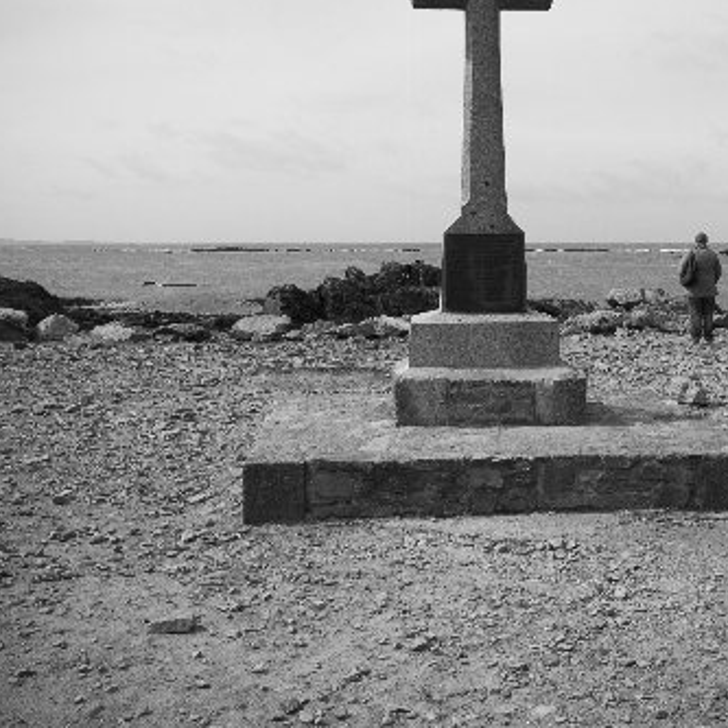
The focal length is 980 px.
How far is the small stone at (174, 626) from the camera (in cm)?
438.3
